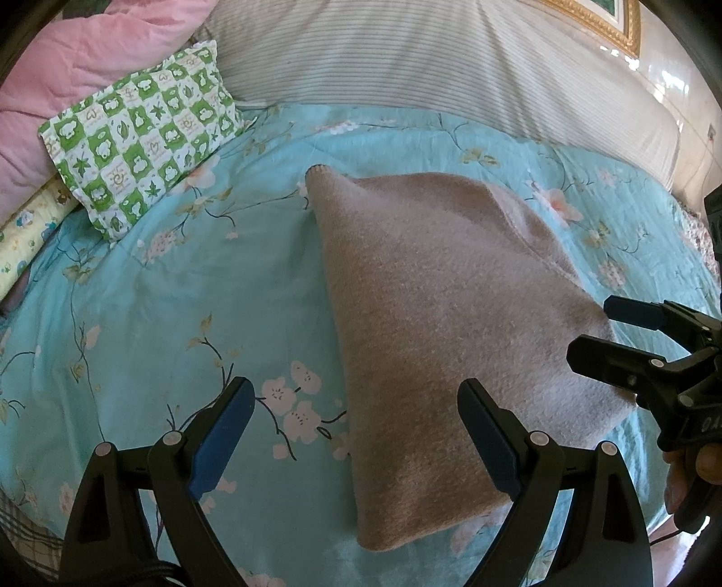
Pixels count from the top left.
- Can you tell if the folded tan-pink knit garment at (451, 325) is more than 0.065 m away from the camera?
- Yes.
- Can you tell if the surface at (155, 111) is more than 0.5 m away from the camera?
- No.
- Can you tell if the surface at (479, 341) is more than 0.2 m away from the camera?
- No.
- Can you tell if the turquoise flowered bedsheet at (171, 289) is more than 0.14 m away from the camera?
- Yes.
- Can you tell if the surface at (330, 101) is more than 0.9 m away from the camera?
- No.
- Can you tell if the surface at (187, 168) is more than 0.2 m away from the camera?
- Yes.
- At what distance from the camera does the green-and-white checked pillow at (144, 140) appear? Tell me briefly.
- In camera coordinates, the green-and-white checked pillow at (144, 140) has a depth of 0.249 m.
